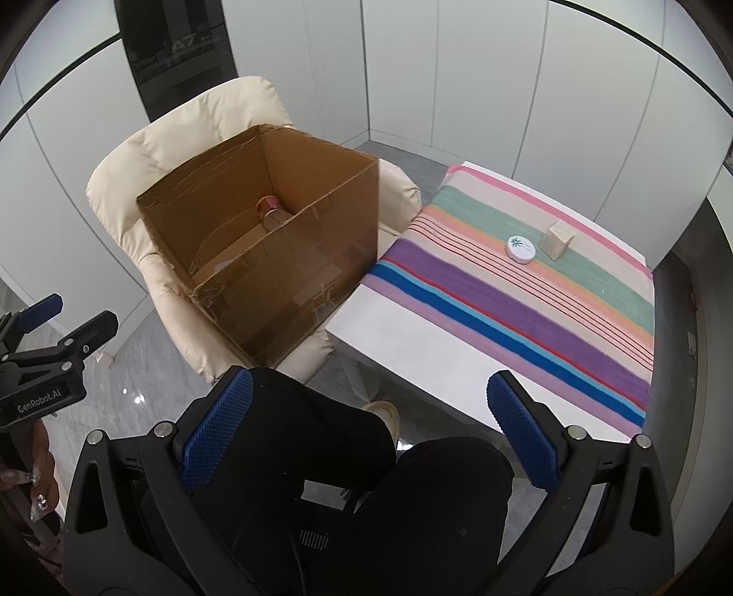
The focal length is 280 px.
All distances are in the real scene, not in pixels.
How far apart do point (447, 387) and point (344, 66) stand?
4.860 feet

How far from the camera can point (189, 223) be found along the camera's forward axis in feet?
1.487

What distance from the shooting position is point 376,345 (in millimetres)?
383

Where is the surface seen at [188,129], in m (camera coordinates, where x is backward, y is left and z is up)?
(-0.461, 0.400, 0.357)

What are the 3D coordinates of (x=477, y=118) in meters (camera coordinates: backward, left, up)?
(-1.075, -0.511, 0.802)

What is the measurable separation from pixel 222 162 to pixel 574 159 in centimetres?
129.0

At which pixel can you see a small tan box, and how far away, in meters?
[557, 241], 0.416 meters

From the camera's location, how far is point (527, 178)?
3.689 ft

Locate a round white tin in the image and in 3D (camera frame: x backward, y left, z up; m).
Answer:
(521, 249), at (-0.444, -0.272, 0.072)

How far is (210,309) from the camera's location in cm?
24.7

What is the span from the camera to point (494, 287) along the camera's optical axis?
1.385 feet

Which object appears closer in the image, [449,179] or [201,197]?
[201,197]

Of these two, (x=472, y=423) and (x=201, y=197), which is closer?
(x=472, y=423)

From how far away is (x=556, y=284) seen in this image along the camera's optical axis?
1.368ft

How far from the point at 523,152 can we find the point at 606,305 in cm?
96.9

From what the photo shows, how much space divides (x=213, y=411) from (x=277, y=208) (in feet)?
1.691

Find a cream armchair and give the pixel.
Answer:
(133, 161)

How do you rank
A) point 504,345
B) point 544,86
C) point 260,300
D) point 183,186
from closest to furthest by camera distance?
1. point 260,300
2. point 504,345
3. point 183,186
4. point 544,86

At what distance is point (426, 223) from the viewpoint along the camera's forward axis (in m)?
0.496

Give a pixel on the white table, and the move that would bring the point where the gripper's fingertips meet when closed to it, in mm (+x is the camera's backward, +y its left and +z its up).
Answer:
(412, 358), offset (-240, -60, -55)

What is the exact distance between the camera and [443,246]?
1.551ft

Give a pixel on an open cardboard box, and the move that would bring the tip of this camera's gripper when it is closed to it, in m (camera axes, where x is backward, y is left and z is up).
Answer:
[284,284], offset (-0.191, 0.098, 0.042)

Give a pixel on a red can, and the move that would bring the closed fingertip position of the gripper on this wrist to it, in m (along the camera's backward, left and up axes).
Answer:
[273,212], offset (-0.401, 0.191, 0.192)
